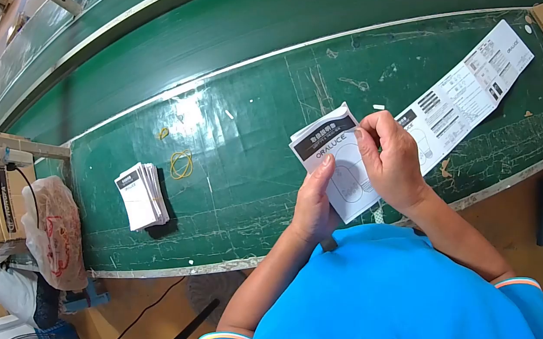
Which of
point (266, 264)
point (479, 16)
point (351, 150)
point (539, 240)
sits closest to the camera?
point (351, 150)

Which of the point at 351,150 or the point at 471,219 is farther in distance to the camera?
the point at 471,219

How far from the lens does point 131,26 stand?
607mm

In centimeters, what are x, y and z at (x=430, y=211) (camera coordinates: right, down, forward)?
(18.1, 5.3, 26.5)

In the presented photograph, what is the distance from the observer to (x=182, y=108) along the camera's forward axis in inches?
22.48

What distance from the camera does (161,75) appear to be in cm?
60.3

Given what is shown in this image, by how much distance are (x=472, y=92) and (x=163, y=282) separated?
176.1cm

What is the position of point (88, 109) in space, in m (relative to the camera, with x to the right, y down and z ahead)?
(-0.562, -0.161, 0.653)

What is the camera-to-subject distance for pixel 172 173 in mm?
572

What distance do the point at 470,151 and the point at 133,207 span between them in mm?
731

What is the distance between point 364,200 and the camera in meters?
0.310

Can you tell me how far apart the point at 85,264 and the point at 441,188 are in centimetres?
97.8

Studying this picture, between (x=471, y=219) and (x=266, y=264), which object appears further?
(x=471, y=219)

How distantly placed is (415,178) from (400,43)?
0.363 m

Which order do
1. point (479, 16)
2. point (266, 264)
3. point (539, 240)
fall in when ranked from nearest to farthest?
point (266, 264), point (479, 16), point (539, 240)

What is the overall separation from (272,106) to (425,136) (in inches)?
12.35

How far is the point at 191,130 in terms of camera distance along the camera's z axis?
22.20 inches

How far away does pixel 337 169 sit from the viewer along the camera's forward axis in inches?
11.94

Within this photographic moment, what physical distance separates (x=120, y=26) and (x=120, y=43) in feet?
0.182

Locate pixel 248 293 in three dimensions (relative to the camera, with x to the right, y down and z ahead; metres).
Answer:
(-0.035, 0.169, 0.333)

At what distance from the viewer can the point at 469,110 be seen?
0.427m

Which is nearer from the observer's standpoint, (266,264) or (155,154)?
(266,264)

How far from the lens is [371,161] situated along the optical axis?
0.908 feet
